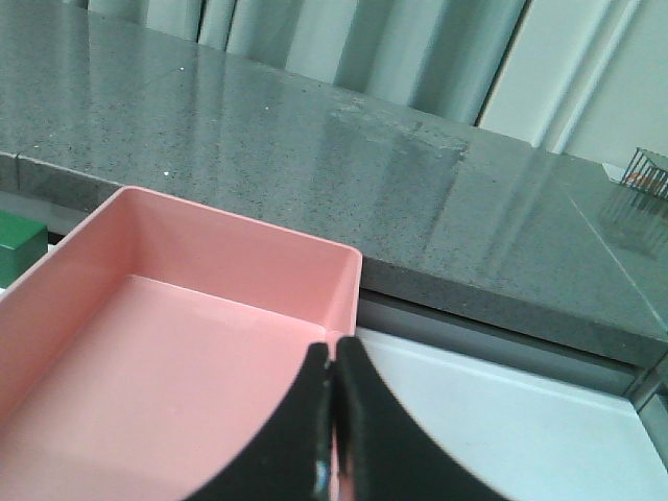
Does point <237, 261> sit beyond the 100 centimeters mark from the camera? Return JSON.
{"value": false}
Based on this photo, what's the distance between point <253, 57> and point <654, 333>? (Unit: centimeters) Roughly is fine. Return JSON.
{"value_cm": 88}
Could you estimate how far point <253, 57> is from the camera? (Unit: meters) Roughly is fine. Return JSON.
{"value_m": 1.08}
